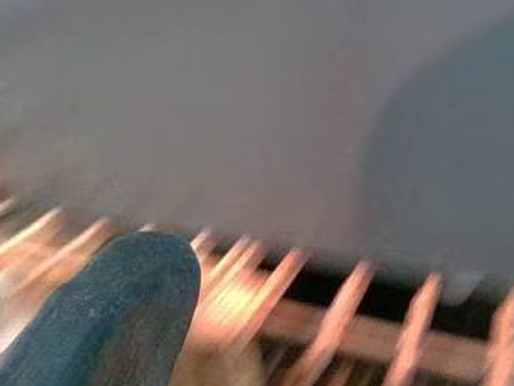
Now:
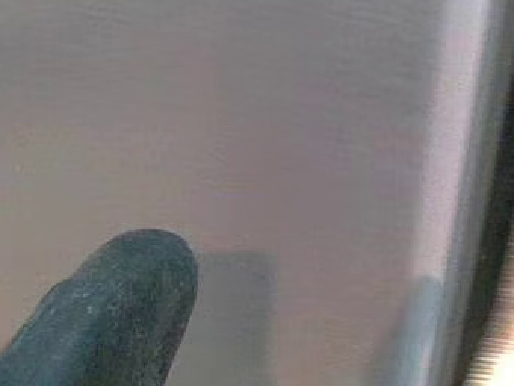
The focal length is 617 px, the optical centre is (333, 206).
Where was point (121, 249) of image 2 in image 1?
on the gripper
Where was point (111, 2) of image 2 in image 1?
out of view
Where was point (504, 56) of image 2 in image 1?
out of view
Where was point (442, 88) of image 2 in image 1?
out of view
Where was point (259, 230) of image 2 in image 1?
out of view
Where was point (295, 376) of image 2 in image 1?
out of view
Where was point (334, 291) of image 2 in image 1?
out of view
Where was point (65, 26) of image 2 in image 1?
out of view
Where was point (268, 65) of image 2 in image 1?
out of view
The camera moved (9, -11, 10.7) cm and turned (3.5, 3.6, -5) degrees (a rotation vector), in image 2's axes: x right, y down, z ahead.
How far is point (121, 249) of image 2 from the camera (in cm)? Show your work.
In image 1: it moves with the camera, so can't triangulate
Estimated depth ≈ 8.8 cm
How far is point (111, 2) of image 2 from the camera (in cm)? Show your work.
In image 1: out of view, so can't triangulate
Estimated depth ≈ 15.6 cm
